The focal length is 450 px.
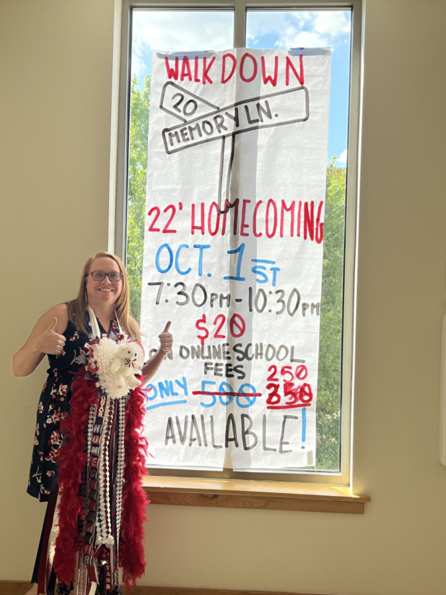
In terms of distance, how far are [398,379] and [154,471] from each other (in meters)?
1.17

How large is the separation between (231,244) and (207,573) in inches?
56.7

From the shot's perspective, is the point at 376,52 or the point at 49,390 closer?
the point at 49,390

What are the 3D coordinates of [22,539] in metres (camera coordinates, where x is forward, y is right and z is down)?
(1.96, -0.87, 1.05)

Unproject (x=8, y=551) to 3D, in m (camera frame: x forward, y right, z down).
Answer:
(1.96, -0.93, 1.10)

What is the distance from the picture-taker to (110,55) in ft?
6.61

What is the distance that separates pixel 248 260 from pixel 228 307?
235 mm

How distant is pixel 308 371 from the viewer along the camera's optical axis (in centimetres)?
209

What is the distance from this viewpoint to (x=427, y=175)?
195 cm

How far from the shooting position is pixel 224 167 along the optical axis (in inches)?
83.0

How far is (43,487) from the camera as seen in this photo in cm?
166

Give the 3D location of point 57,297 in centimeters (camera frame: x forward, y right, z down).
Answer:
(201, -73, 0)

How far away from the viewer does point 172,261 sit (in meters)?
2.12

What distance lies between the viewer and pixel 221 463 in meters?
2.08

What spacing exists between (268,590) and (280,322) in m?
1.15

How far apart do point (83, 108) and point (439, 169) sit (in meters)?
1.58

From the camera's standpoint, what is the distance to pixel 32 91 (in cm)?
202

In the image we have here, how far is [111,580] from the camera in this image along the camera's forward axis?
5.23 feet

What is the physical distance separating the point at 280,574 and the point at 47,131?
2183 millimetres

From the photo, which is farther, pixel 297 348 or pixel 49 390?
pixel 297 348

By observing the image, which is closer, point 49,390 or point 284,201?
point 49,390
